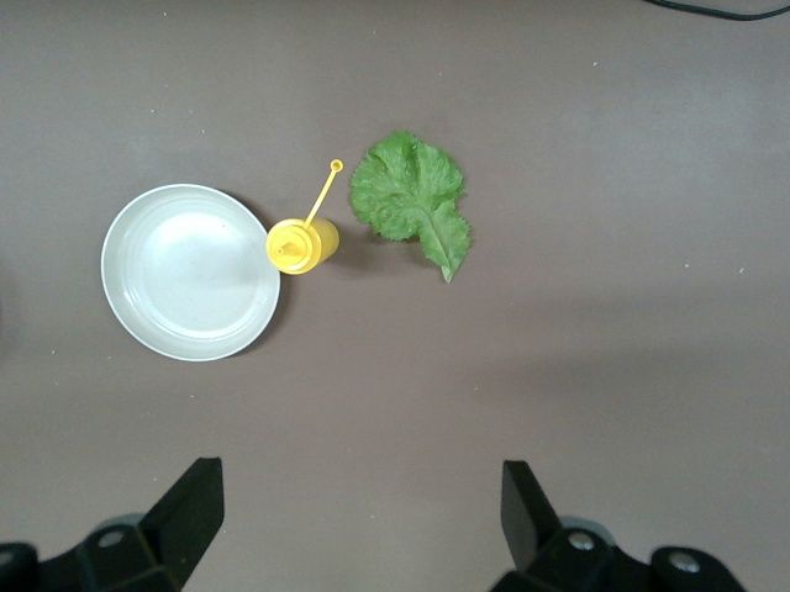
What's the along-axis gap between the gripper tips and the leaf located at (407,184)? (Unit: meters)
About 0.373 m
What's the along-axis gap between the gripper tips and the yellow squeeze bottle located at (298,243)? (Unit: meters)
About 0.248 m
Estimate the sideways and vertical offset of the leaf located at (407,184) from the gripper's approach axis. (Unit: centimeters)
Right 2.5 cm; up 14.1 cm
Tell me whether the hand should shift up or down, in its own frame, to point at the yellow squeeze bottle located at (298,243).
Up
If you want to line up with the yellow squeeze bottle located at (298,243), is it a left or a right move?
Left
